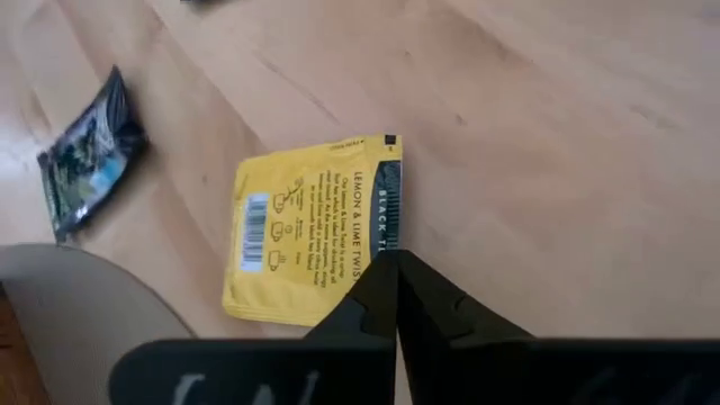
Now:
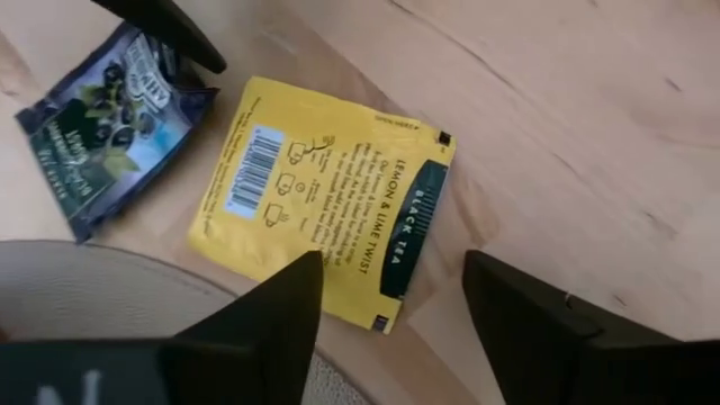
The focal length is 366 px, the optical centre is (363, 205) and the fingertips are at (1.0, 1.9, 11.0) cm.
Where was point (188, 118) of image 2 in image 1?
[125, 155]
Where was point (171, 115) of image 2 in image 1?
[116, 154]
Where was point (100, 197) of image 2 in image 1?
[74, 213]
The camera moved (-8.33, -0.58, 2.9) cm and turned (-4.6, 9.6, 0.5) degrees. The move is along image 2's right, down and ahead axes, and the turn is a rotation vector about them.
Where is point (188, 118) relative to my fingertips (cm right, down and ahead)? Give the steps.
Match in image 1: (125, 155)
Lens distortion: small
With the camera's turn undone = (125, 155) rotated by (4.6, -9.6, -0.5) degrees = (20, 118)
Disparity in x = 20 − 188 = -168 px
Pixels from centre = 20 − 363 = -343 px
Depth = (focal length × move right − pixels from centre × move ahead) ÷ disparity = (366 × (-8.33) − (-343) × 2.9) ÷ (-168) = (-3048.78 − (-994.7)) ÷ (-168) = -2054.08 ÷ (-168) = 12.2 cm
Right of the camera = (x − centre x) × depth ÷ focal length = (188 − 363) × 12.2 ÷ 366 = -5.8 cm
Down from the camera = (y − centre y) × depth ÷ focal length = (118 − 205) × 12.2 ÷ 366 = -2.9 cm
From the fingertips = (right, down, depth) − fingertips = (-5.8, -2.9, 12.2) − (1.0, 1.9, 11.0) = (-6.8, -4.8, 1.2) cm
Between the fingers? no
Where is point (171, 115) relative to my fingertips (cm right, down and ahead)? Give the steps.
Match in image 1: (116, 154)
Lens distortion: small
With the camera's turn undone = (116, 154) rotated by (4.6, -9.6, -0.5) degrees = (8, 117)
Disparity in x = 8 − 171 = -163 px
Pixels from centre = 8 − 363 = -355 px
Depth = (focal length × move right − pixels from centre × move ahead) ÷ disparity = (366 × (-8.33) − (-355) × 2.9) ÷ (-163) = (-3048.78 − (-1029.5)) ÷ (-163) = -2019.28 ÷ (-163) = 12.4 cm
Right of the camera = (x − centre x) × depth ÷ focal length = (171 − 363) × 12.4 ÷ 366 = -6.5 cm
Down from the camera = (y − centre y) × depth ÷ focal length = (115 − 205) × 12.4 ÷ 366 = -3.0 cm
From the fingertips = (right, down, depth) − fingertips = (-6.5, -3.0, 12.4) − (1.0, 1.9, 11.0) = (-7.5, -4.9, 1.4) cm
Between the fingers? no
